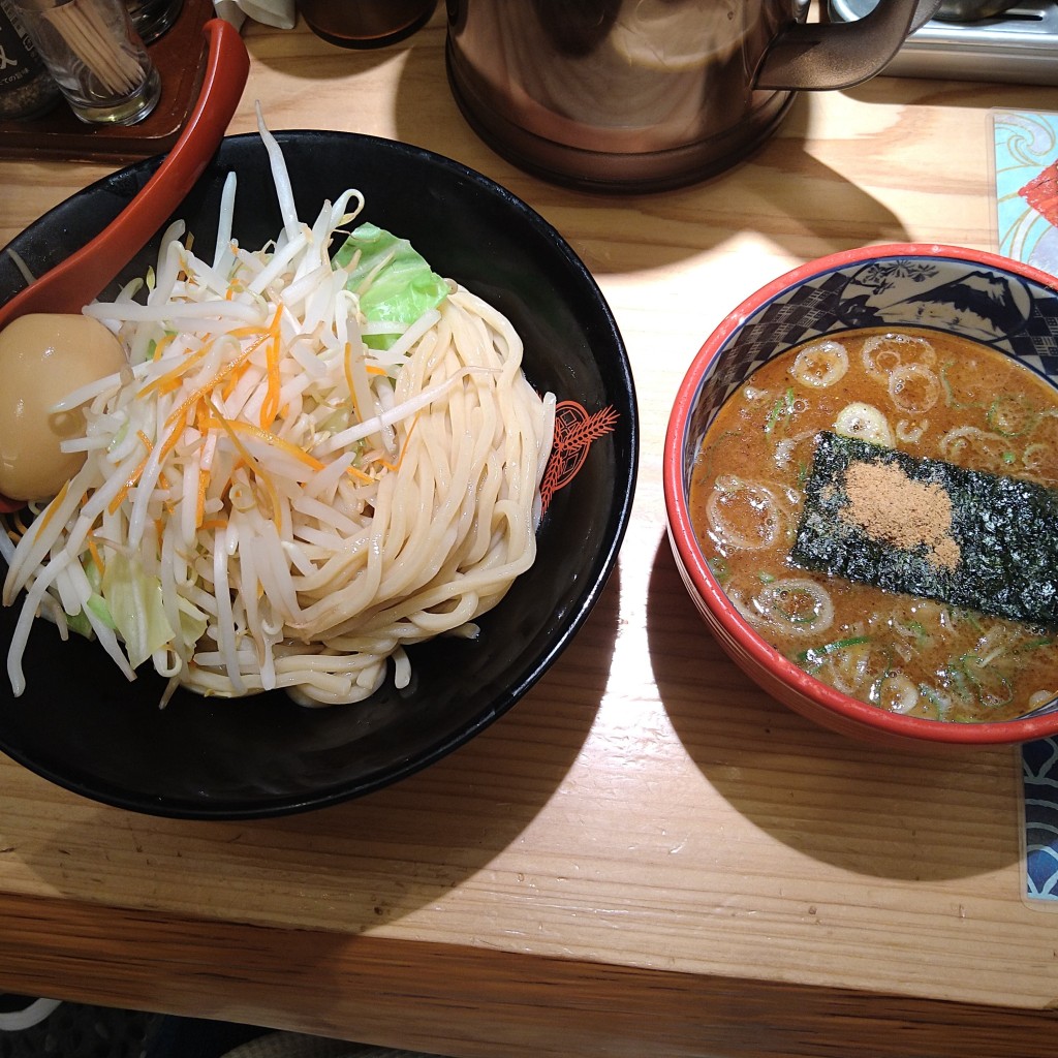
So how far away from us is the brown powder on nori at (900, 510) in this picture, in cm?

42.7 centimetres

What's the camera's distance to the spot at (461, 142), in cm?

55.5 centimetres

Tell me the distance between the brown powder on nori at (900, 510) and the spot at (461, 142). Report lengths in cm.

25.6 centimetres

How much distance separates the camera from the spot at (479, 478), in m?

0.451 metres

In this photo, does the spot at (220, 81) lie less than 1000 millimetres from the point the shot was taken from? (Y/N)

Y

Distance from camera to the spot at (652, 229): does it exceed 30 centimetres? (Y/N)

Y

